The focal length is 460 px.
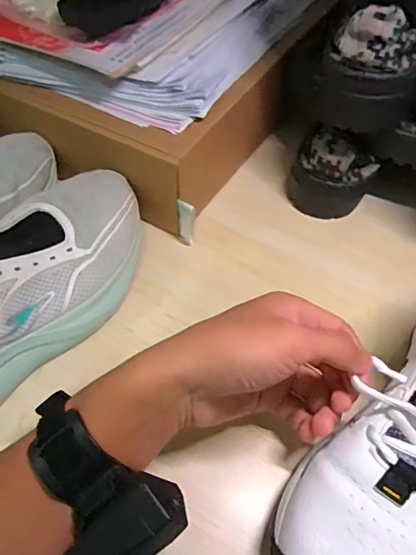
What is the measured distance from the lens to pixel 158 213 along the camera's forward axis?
1.374 ft

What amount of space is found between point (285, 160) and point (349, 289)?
16.2 centimetres

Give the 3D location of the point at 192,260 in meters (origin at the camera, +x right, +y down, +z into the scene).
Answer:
(-0.016, -0.015, 0.422)

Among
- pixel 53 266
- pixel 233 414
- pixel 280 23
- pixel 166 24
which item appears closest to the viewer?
pixel 233 414

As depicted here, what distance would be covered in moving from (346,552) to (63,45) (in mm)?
438

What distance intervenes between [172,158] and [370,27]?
15.7cm

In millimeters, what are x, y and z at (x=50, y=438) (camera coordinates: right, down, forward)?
(-90, 91, 249)

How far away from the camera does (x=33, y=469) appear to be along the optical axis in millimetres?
245

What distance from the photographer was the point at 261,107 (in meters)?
0.479

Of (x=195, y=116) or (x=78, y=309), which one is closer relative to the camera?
(x=78, y=309)

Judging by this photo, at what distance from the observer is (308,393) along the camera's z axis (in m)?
0.309

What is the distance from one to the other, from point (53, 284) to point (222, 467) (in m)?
0.179

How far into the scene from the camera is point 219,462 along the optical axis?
31.4cm

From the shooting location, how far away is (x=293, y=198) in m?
0.469

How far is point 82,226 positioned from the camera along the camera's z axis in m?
0.373

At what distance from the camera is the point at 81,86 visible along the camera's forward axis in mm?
424

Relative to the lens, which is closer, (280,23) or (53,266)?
(53,266)

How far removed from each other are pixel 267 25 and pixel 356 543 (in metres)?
0.450

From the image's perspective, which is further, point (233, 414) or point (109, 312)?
point (109, 312)

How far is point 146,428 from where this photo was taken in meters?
0.256

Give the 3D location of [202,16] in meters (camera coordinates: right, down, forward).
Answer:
(-0.009, -0.245, 0.458)

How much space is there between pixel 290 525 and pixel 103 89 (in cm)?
37.4

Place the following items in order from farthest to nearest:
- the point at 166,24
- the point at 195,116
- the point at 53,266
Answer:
the point at 166,24 > the point at 195,116 > the point at 53,266
